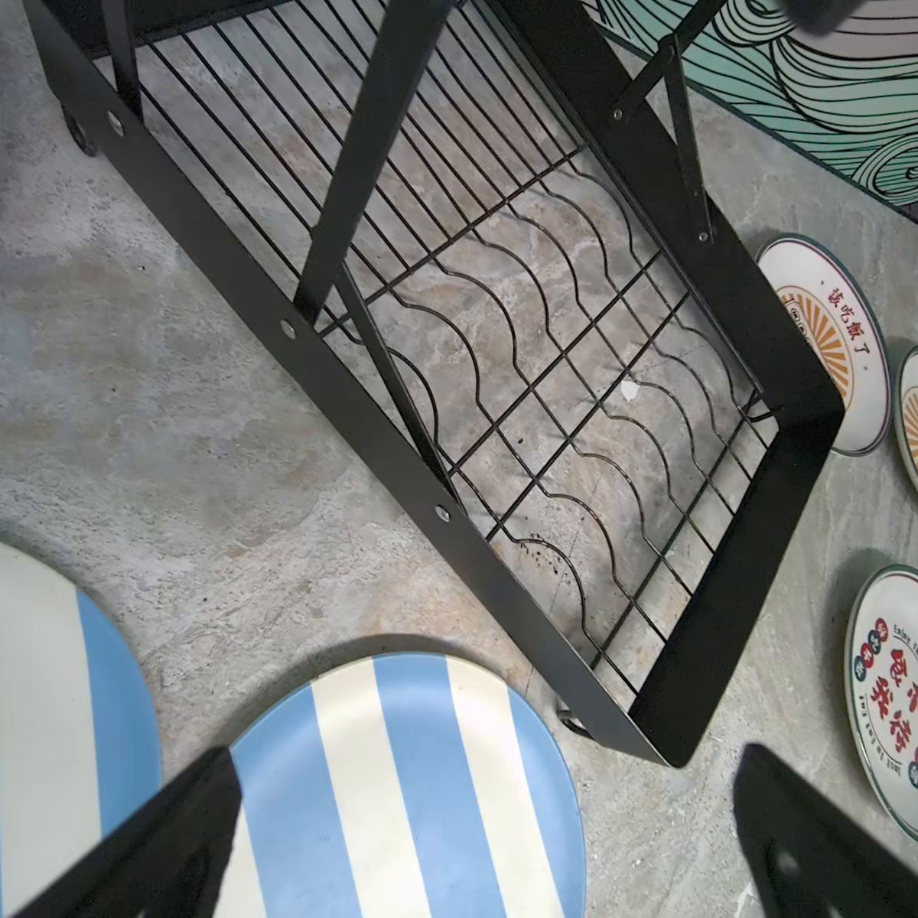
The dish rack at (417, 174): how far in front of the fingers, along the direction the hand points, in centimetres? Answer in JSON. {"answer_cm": 29.2}
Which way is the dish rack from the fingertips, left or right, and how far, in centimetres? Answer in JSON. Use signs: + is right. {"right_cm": -3.7}
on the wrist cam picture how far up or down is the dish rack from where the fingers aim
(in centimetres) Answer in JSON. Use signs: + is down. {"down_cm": -9.8}
